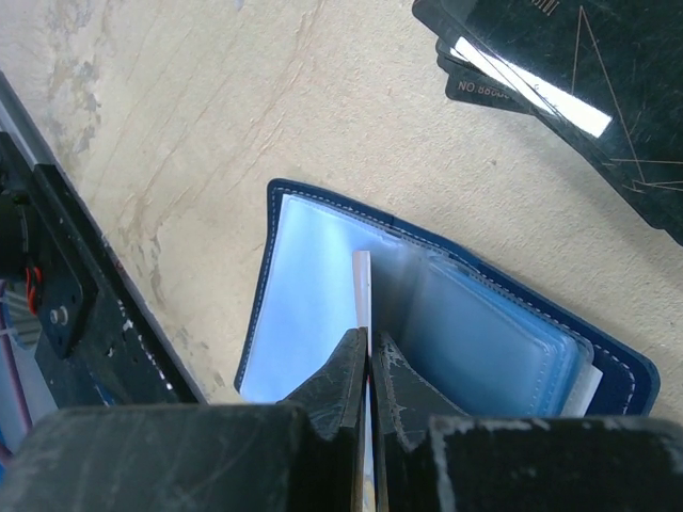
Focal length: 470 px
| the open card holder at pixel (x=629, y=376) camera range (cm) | 11.7 |
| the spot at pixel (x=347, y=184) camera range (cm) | 17.9 |
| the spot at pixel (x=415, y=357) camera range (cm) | 16.1 |
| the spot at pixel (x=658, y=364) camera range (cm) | 11.5 |
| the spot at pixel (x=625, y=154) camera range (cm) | 9.3 |
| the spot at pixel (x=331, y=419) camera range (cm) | 7.6 |
